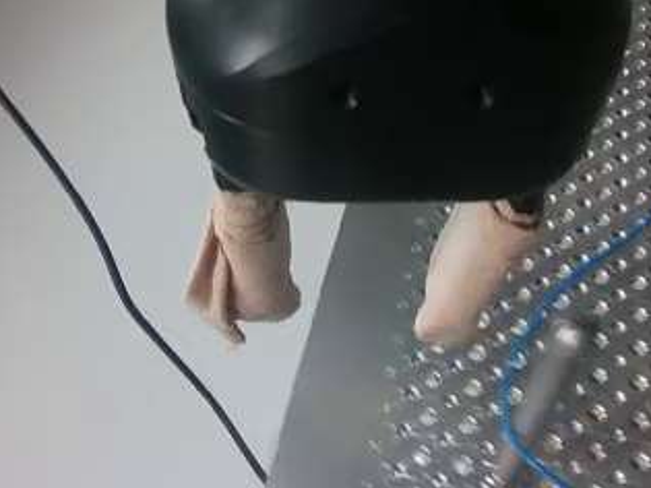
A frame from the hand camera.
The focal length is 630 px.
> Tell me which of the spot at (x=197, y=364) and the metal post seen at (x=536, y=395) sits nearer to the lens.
The metal post seen at (x=536, y=395).
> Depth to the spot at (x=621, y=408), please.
Around 31.1 cm.
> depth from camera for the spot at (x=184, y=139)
Around 47.7 cm.
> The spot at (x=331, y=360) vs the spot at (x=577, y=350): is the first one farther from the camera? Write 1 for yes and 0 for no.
1
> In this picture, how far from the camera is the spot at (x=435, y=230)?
Around 38.3 cm.
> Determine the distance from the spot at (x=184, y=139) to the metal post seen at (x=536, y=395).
Around 34.8 cm.
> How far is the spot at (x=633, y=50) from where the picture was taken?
Around 45.1 cm.
